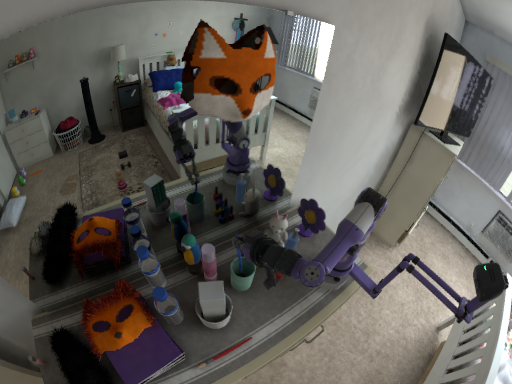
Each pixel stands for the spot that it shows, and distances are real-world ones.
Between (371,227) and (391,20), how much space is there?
0.862 meters

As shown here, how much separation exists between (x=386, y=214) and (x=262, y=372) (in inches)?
66.93

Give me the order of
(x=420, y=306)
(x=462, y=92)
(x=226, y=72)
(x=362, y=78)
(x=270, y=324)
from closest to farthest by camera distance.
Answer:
(x=226, y=72), (x=270, y=324), (x=362, y=78), (x=462, y=92), (x=420, y=306)

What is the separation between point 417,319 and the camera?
4.450 feet

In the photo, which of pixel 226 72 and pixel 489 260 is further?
pixel 489 260

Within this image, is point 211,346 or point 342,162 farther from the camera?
point 342,162

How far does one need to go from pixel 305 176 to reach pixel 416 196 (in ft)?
4.293

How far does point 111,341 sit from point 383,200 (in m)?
0.716

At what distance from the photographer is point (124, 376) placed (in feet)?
1.227

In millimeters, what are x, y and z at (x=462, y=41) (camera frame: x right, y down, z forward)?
(2268, -1653, 1316)

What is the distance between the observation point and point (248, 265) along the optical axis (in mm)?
695

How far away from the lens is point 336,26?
20.70 inches

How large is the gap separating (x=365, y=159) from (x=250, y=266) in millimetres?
1017

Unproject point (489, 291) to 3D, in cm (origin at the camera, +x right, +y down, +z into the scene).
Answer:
(46.7, 19.9, 24.3)

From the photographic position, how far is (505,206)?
4.747 ft

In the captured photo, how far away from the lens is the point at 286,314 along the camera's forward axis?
64.5 cm

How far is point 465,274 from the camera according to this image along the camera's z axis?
168.3 centimetres

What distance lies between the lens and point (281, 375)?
3.535 ft

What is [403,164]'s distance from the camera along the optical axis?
1.604 meters

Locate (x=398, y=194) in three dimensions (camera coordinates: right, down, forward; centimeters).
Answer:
(126.1, 2.2, 172.4)

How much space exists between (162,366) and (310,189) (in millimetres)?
929

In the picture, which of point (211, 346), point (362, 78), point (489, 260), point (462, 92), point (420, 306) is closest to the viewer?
point (211, 346)

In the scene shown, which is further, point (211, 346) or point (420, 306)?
point (420, 306)
